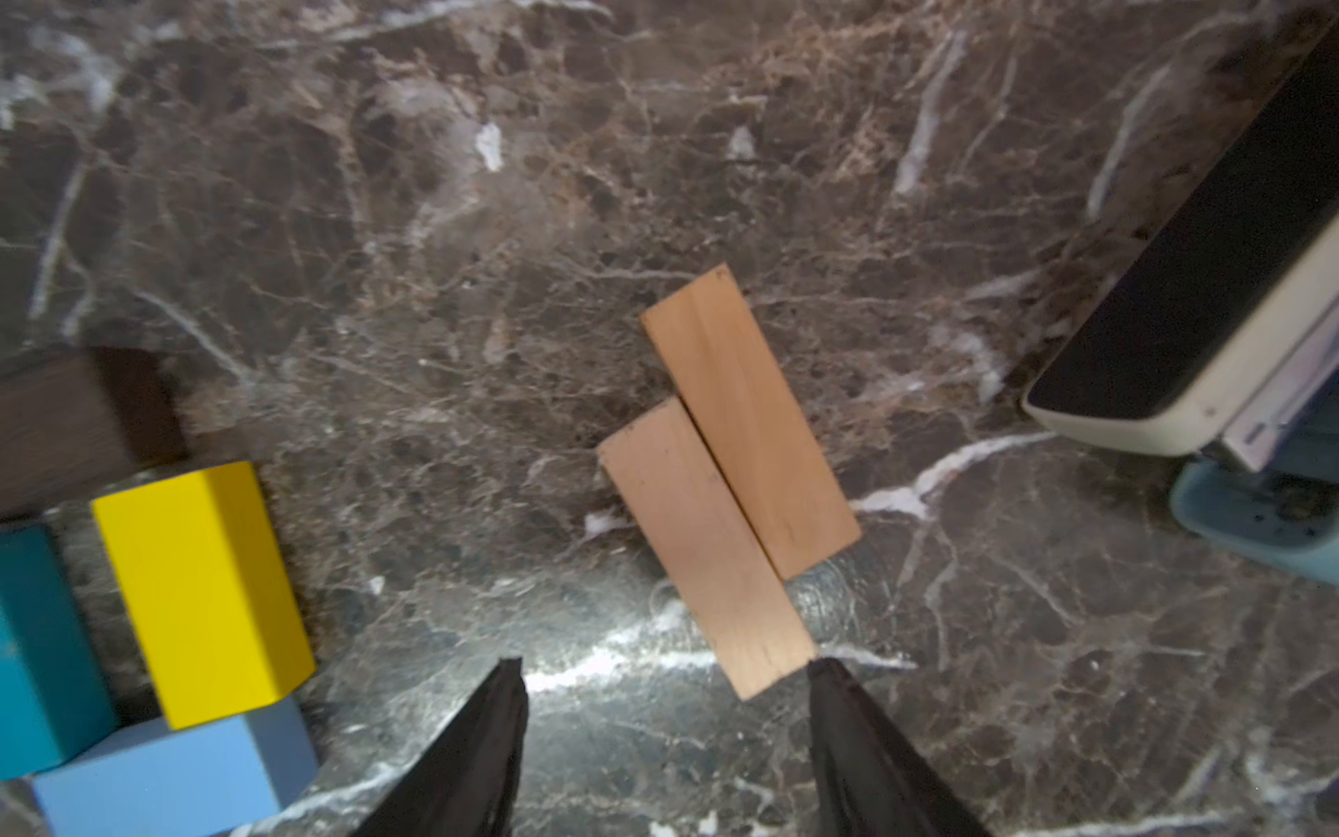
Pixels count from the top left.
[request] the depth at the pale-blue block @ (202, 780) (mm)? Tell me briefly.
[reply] The pale-blue block @ (202, 780) sits 125 millimeters from the camera.
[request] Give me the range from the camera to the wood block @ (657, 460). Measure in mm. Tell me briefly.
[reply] In camera coordinates, the wood block @ (657, 460) has a depth of 120 millimeters.
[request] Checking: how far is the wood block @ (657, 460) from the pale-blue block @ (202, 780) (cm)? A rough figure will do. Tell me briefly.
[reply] Measured point to point, the wood block @ (657, 460) and the pale-blue block @ (202, 780) are 15 centimeters apart.
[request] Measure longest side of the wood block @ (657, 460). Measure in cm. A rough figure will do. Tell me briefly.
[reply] The maximum extent of the wood block @ (657, 460) is roughly 7 centimeters.
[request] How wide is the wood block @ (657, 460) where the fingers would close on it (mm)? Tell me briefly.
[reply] The wood block @ (657, 460) has a width of 24 millimeters.
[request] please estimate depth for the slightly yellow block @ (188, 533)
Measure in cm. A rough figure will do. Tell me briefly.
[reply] Seen from the camera, the slightly yellow block @ (188, 533) lies at a depth of 12 centimeters.
